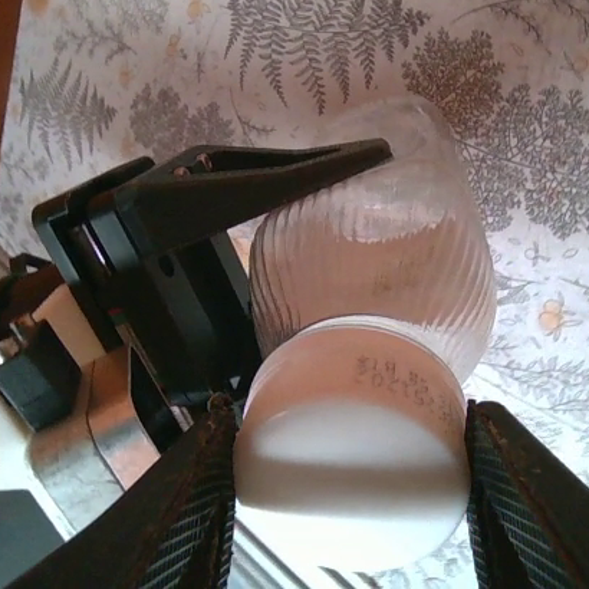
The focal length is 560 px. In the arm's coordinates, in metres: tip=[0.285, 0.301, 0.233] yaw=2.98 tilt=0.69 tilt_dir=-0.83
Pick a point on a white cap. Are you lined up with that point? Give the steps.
White cap: at (349, 438)
Going straight down, the gripper lands at: (348, 436)
Gap right in the picture: about 0.006 m
Gap up in the picture: about 0.004 m
Picture right, in the arm's axes = (cos(yaw), sin(yaw)) = (cos(2.98), sin(2.98)) = (-0.987, 0.161)
Picture up, in the arm's axes = (-sin(yaw), cos(yaw)) = (-0.161, -0.987)
Move = gap right * picture right + gap up * picture up = 0.006 * (-0.987, 0.161) + 0.004 * (-0.161, -0.987) = (-0.007, -0.003) m
New position = tip + move = (0.285, 0.301) + (-0.007, -0.003) = (0.278, 0.298) m
Distance to move = sqrt((-0.007)^2 + (-0.003)^2) = 0.008 m
Lined up (within 0.02 m)? 0.008 < 0.02, so yes
